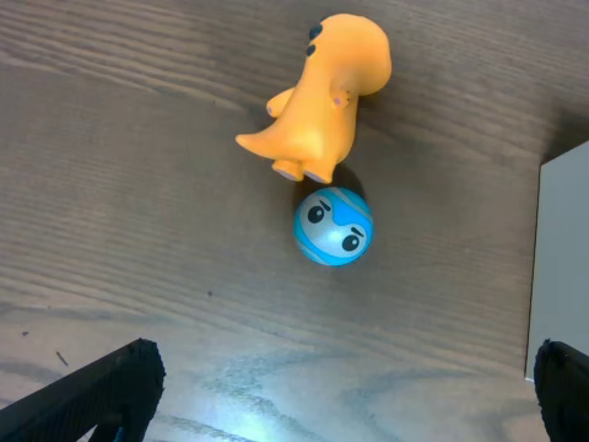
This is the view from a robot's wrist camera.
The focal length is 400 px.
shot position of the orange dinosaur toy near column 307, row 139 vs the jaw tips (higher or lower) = higher
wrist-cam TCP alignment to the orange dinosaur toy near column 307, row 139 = left: 26 millimetres, up: 0 millimetres
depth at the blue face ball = 271 millimetres
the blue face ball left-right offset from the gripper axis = left: 6 millimetres
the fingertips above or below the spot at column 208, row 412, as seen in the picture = above
